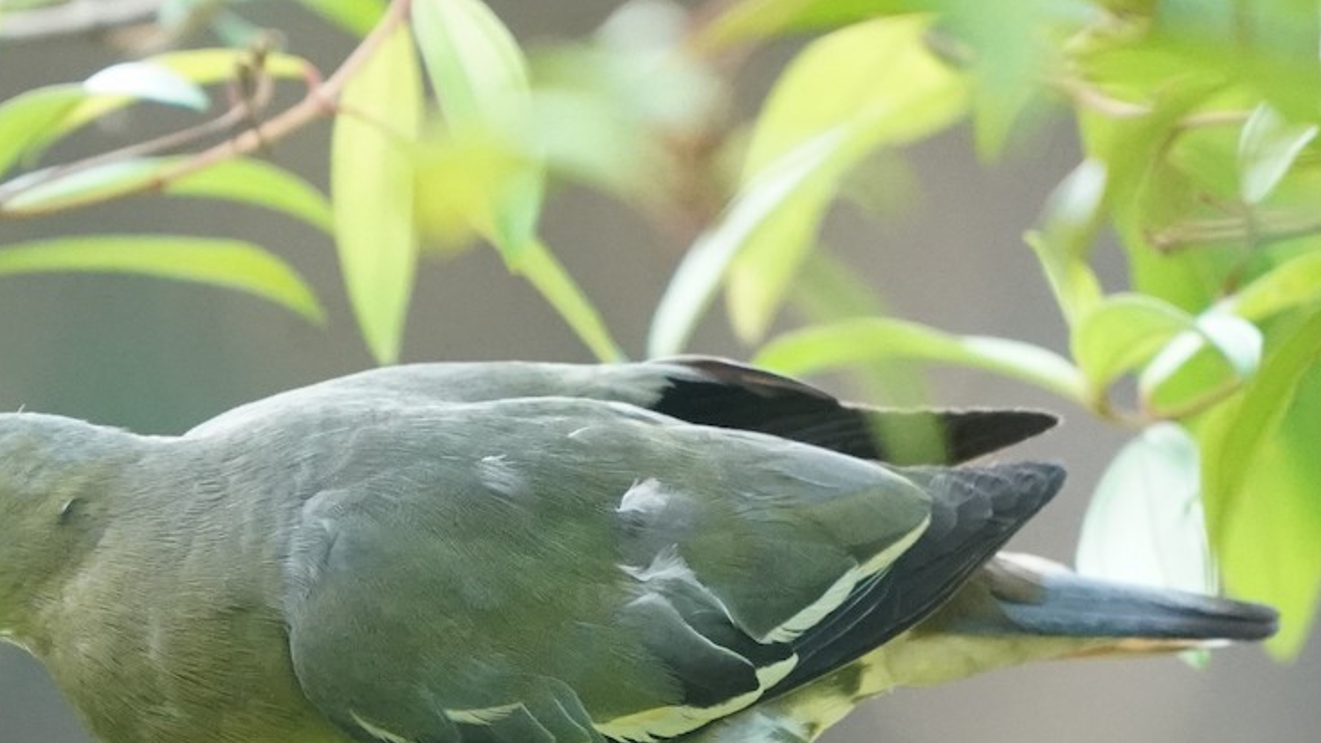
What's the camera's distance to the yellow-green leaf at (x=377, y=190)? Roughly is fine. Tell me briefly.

About 62 cm from the camera.

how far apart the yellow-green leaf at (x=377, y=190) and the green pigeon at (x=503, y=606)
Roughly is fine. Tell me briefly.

roughly 9 cm

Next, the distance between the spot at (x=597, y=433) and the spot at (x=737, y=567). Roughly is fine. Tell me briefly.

Somewhere around 4 cm.

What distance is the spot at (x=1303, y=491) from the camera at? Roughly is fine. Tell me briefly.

Approximately 58 cm.

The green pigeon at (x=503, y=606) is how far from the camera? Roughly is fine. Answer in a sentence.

I'd say 63 cm.

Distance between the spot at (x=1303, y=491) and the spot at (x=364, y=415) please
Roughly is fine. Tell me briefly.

About 19 cm apart.

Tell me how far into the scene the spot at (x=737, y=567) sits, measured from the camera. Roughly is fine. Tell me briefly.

64 cm from the camera.

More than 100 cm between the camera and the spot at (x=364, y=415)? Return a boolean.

false

